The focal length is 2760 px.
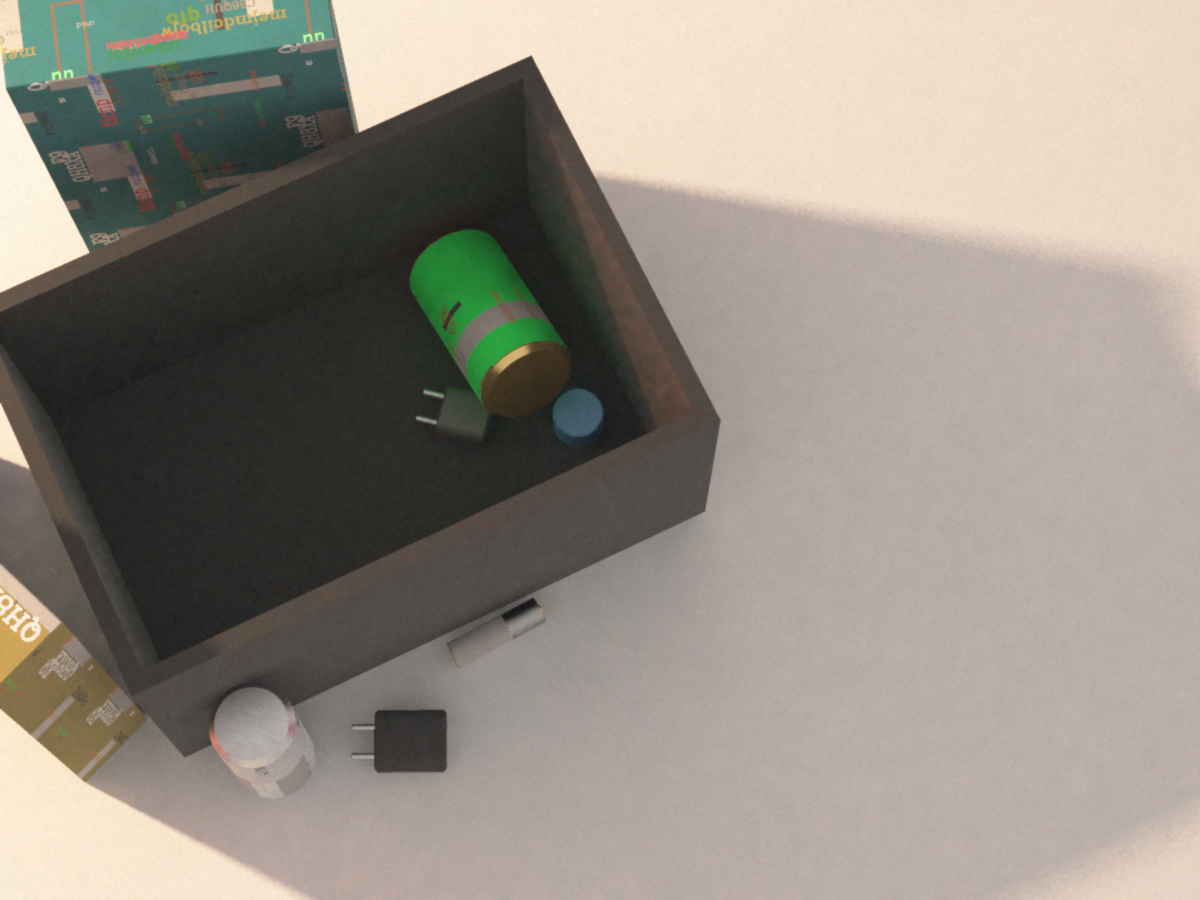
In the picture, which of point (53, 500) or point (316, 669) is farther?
point (316, 669)

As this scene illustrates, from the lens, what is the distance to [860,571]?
1840mm

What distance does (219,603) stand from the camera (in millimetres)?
1829

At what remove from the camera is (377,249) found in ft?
6.074

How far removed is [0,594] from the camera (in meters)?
1.519

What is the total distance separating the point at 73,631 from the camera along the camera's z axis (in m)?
1.826

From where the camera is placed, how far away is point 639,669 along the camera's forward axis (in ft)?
5.976

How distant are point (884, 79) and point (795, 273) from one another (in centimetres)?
15.8

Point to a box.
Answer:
(170, 98)

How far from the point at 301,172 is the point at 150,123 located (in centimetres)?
10.4

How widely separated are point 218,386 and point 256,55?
308 millimetres

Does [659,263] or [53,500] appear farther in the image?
[659,263]

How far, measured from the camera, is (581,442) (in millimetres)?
1847

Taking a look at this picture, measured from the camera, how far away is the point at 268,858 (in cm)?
178.7

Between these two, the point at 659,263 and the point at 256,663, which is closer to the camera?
the point at 256,663

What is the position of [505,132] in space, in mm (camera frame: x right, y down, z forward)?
(-60, -203, 1765)

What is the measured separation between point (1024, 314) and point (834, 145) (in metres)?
0.177

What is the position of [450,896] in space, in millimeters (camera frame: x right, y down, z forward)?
(-96, 288, 1781)

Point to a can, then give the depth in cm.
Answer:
(262, 740), 167.2 cm
